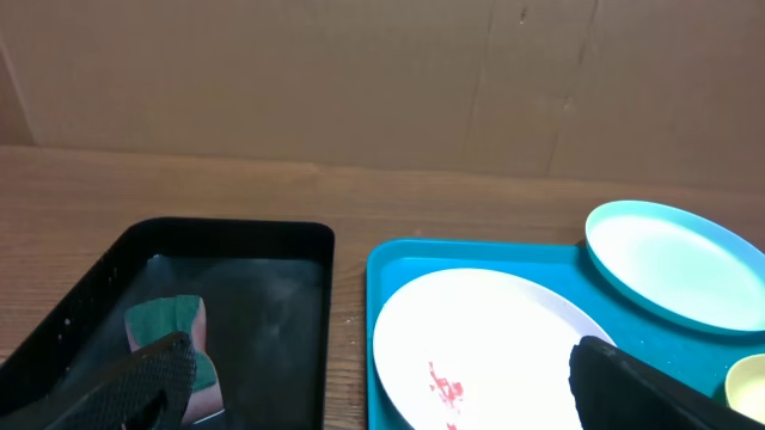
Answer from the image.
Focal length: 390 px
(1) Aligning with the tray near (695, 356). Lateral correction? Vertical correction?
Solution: Aiming the tool tip at the tray near (695, 356) without moving forward requires 259 mm to the right and 174 mm down.
